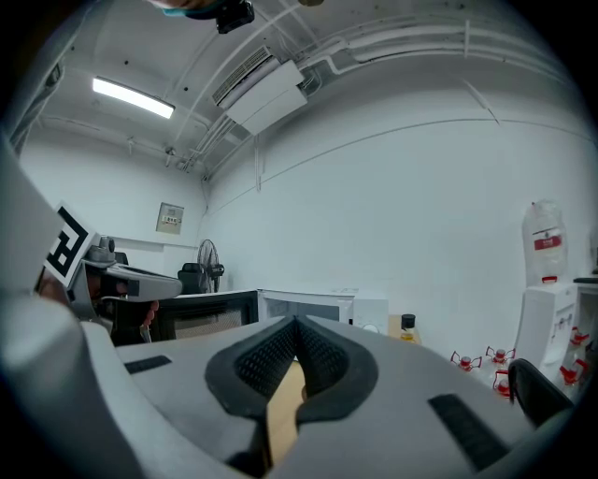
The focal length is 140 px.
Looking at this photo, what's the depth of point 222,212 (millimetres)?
approximately 2111mm
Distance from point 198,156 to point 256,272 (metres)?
approximately 2.373m
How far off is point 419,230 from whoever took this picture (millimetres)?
approximately 725mm
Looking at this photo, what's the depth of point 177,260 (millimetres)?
approximately 2075mm
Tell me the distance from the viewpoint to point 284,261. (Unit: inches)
approximately 50.1in
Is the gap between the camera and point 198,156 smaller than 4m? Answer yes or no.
yes
